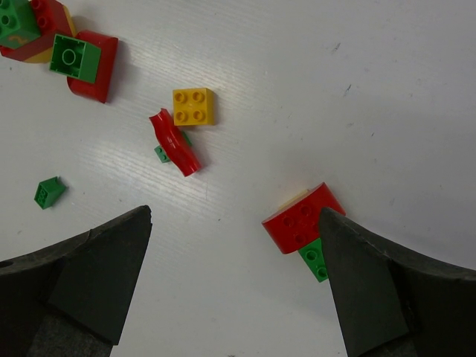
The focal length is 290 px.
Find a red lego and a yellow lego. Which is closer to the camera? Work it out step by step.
Red lego: at (300, 219), depth ≈ 22.7 cm
Yellow lego: at (194, 105), depth ≈ 25.3 cm
Compare the depths: 22.7 < 25.3
Answer: red lego
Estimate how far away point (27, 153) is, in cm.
31.4
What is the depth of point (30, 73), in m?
0.302
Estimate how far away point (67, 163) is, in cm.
30.6
